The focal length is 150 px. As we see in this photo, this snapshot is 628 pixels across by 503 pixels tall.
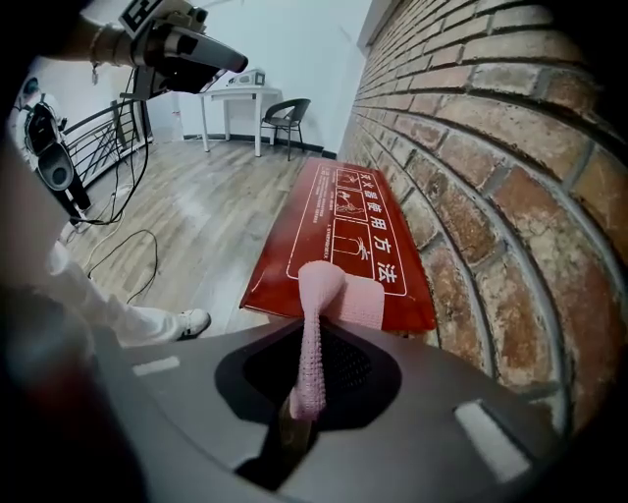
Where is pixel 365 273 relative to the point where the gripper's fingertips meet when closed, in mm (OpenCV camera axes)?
(61, -25, 38)

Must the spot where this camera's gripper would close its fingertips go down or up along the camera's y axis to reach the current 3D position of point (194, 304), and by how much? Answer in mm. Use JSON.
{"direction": "down", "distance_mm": 204}

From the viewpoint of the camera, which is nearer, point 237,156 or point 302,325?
point 302,325

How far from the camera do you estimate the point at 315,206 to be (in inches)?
8.06

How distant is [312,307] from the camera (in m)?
0.106

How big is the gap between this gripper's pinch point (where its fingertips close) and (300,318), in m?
0.003

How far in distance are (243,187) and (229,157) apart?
0.756 meters

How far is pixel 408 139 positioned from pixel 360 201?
8.35 inches

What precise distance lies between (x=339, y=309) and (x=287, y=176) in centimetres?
143.5

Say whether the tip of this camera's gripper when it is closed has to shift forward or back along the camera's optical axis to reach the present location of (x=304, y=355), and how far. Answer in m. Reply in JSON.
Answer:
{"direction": "back", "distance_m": 0.030}

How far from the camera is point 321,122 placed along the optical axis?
158.3cm

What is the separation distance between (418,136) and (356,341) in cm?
35.6

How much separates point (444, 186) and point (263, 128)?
2.366 metres

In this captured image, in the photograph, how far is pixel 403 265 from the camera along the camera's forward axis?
0.513 ft

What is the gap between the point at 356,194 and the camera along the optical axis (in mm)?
241

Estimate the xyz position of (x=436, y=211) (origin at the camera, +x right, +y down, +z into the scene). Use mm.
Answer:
(173, -48, 170)

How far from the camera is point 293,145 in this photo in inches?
73.71

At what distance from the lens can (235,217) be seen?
885mm

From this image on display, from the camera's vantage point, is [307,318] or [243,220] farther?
[243,220]

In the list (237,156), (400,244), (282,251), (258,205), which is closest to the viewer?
(282,251)

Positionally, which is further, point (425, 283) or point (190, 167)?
point (190, 167)

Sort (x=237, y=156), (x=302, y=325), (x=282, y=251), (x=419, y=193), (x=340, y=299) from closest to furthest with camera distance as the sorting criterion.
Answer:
(x=302, y=325)
(x=340, y=299)
(x=282, y=251)
(x=419, y=193)
(x=237, y=156)

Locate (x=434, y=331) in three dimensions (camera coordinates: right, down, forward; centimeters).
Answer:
(14.2, 10.0, 13.0)

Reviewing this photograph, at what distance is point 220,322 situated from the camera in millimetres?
515

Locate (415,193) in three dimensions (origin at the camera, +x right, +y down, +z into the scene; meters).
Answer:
(0.180, -0.093, 0.221)

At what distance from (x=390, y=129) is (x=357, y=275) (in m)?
0.464

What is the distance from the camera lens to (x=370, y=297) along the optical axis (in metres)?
0.133
